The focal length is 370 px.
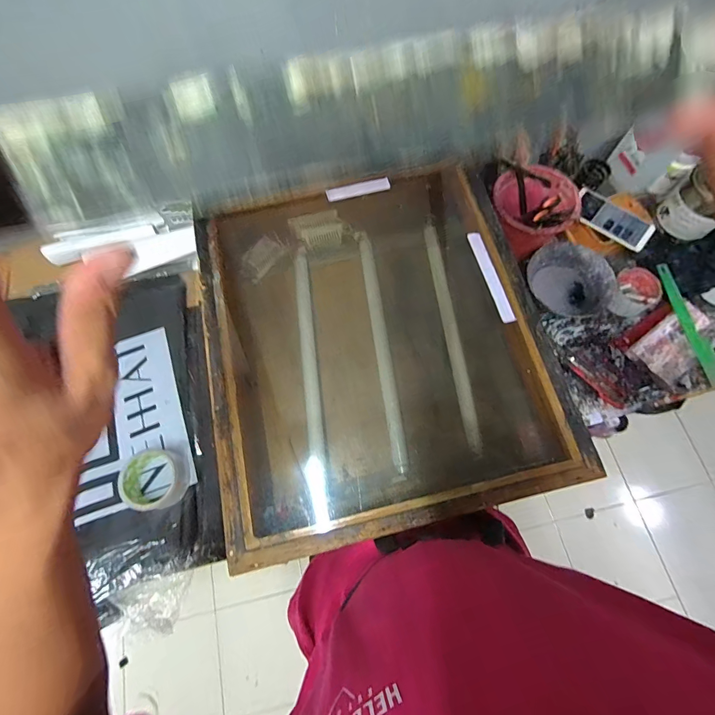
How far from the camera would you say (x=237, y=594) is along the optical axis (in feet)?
4.199

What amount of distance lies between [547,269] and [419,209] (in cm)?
29.4

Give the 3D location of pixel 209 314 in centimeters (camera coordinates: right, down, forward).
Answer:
(-23.1, -6.8, 58.0)

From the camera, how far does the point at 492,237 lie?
619 millimetres

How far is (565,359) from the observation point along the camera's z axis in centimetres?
68.5

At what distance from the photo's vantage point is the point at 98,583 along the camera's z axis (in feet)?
1.751

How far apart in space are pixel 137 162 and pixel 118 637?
5.340 ft

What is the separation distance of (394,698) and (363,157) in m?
0.273

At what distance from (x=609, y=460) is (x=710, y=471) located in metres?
0.313

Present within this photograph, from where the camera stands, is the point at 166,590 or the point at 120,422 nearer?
the point at 166,590

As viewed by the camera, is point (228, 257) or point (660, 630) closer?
point (660, 630)

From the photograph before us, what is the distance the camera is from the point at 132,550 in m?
0.559

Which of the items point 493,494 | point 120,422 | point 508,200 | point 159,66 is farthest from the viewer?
point 508,200

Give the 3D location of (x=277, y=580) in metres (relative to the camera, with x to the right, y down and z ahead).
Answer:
(-0.280, 0.782, 1.299)

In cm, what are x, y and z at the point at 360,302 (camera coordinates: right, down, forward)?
(0.5, -10.9, 72.8)

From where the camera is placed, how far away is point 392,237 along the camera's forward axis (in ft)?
2.412

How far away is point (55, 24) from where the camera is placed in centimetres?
49.7

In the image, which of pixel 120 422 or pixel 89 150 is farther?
pixel 120 422

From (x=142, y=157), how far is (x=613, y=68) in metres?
0.185

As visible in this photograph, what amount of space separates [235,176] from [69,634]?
0.282 meters

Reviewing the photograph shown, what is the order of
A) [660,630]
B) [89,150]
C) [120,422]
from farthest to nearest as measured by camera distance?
[120,422] → [660,630] → [89,150]

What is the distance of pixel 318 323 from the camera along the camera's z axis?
708 millimetres

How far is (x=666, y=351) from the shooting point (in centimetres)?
67.7
